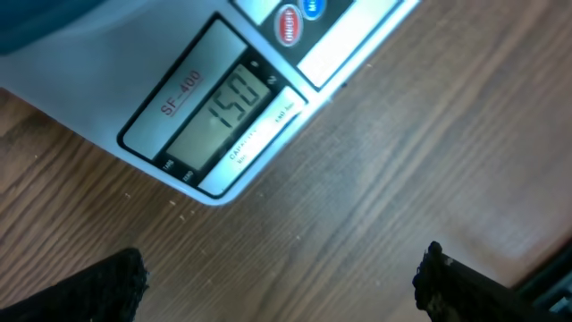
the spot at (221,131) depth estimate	5 inches
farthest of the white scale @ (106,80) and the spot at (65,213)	the spot at (65,213)
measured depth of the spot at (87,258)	6 inches
